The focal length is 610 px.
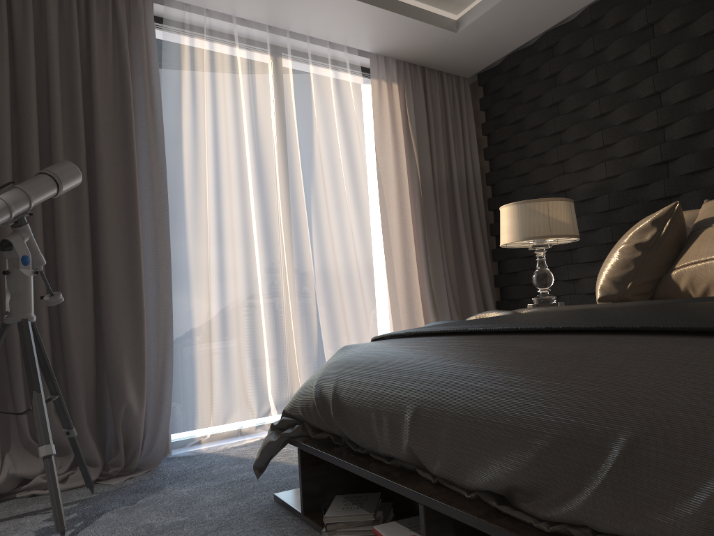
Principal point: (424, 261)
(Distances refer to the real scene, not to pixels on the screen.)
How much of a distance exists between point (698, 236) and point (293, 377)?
243 cm

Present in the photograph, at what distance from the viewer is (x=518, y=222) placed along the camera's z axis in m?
3.44

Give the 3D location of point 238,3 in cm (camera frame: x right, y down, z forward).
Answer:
(-107, -149, 353)

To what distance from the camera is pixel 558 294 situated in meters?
4.15

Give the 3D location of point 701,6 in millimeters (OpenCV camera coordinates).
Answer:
(1457, -1339, 3220)

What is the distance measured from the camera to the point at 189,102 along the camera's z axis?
11.5 ft

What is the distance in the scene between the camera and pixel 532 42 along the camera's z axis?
4431 millimetres

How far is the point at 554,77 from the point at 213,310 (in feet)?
8.80

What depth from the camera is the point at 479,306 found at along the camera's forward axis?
4.62 meters

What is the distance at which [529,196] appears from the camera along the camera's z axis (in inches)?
172

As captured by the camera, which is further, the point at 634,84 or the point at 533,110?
the point at 533,110

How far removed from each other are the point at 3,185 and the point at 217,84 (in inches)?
61.2

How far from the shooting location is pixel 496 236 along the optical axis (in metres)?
4.76

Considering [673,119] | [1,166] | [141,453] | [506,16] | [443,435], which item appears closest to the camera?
[443,435]

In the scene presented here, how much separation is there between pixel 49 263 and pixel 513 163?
3.01m

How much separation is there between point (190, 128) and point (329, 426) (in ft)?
7.40

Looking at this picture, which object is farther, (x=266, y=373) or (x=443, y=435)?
(x=266, y=373)

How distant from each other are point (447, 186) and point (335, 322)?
1458 mm

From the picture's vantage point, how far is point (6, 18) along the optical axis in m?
2.88

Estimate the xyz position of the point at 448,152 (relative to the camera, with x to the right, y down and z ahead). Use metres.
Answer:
(0.19, -0.85, 4.77)

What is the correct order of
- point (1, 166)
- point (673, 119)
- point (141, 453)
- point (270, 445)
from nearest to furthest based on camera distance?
point (270, 445) < point (1, 166) < point (141, 453) < point (673, 119)

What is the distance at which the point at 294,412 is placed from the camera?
2.17 metres

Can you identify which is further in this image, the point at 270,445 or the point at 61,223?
the point at 61,223
